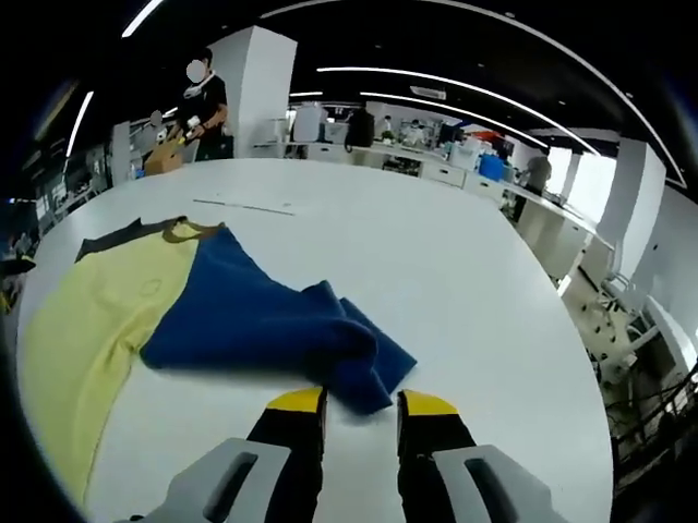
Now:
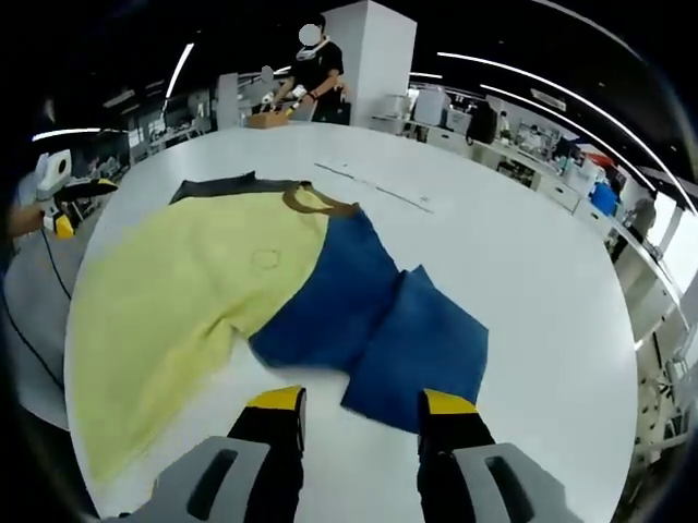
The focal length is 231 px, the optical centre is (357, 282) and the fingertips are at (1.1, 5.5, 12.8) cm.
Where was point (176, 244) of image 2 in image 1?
[82, 294]
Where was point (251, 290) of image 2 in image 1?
[140, 314]
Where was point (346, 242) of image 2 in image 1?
[214, 257]
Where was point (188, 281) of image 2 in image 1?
[94, 321]
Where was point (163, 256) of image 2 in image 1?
[73, 306]
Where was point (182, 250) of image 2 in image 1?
[87, 297]
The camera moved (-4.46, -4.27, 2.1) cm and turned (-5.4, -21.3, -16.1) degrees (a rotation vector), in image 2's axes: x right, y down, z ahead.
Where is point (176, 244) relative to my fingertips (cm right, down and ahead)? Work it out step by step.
Match in image 1: (82, 294)
Lens distortion: too large to triangulate
Estimated depth ≈ 21.5 cm
Right of the camera ≈ -22.1 cm
Down from the camera ≈ -4.6 cm
Offset = (right, down, depth) - fingertips = (-22.1, -4.6, 21.5) - (1.1, 5.5, 12.8) = (-23.2, -10.1, 8.7) cm
Between the fingers? no
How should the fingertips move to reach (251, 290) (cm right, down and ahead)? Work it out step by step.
Match in image 1: (140, 314)
Lens distortion: too large to triangulate
Estimated depth ≈ 18.2 cm
Right of the camera ≈ -9.0 cm
Down from the camera ≈ 0.7 cm
Offset = (right, down, depth) - fingertips = (-9.0, 0.7, 18.2) - (1.1, 5.5, 12.8) = (-10.1, -4.8, 5.4) cm
Between the fingers? no
